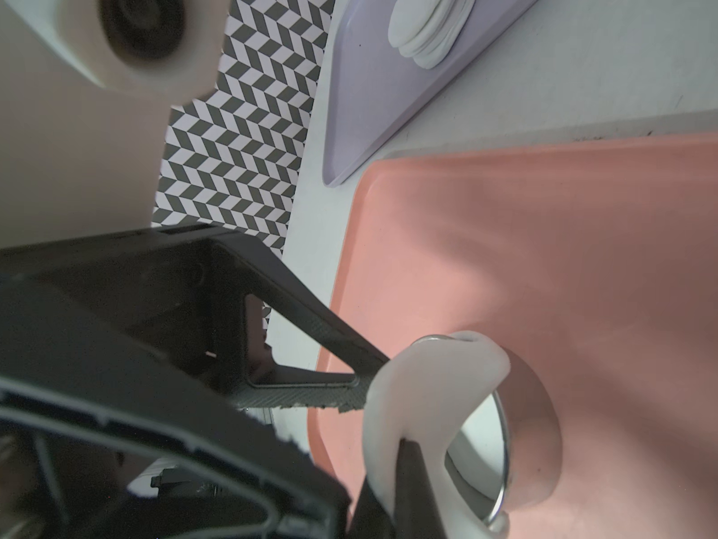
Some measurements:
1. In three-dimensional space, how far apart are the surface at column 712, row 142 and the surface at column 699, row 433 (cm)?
About 7.8 centimeters.
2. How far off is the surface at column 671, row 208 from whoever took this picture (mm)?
Close to 92 millimeters.
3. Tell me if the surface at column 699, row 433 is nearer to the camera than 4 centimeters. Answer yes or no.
No.
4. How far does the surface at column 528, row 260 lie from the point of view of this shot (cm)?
Approximately 13.0 centimeters.
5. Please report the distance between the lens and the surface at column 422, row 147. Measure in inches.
Looks like 8.4 inches.
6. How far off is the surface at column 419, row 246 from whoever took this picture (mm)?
That's 198 millimeters.
